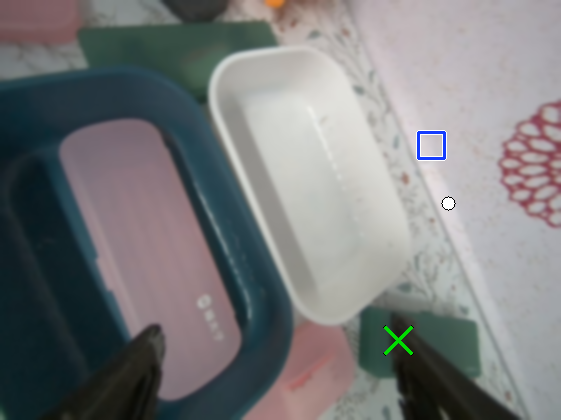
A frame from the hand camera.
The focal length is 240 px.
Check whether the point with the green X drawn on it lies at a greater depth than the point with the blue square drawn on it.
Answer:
no
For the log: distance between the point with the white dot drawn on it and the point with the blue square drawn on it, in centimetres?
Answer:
10.1 centimetres
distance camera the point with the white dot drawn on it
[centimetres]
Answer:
42.0 centimetres
